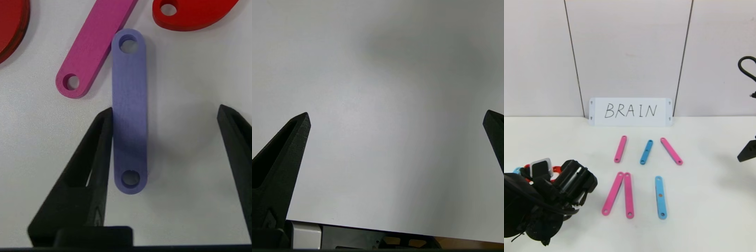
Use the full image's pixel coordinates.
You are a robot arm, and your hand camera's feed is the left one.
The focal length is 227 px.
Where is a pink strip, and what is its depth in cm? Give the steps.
Pixel: (92, 46)
Edges: (78, 35), (108, 52)
Apparent size = √((108 − 78)² + (52 − 35)²) = 34 px
Real size ≈ 1.7 cm
Depth = focal length × real size ÷ apparent size = 227 × 1.7 ÷ 34 = 11.3 cm
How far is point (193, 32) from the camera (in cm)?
11.2
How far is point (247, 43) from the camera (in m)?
0.111
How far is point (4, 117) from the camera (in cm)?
12.0
